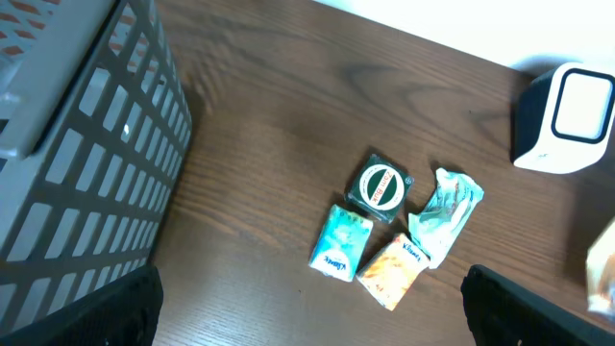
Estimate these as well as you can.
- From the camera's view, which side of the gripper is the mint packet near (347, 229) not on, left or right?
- left
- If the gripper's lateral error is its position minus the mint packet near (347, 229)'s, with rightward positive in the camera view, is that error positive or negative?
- negative
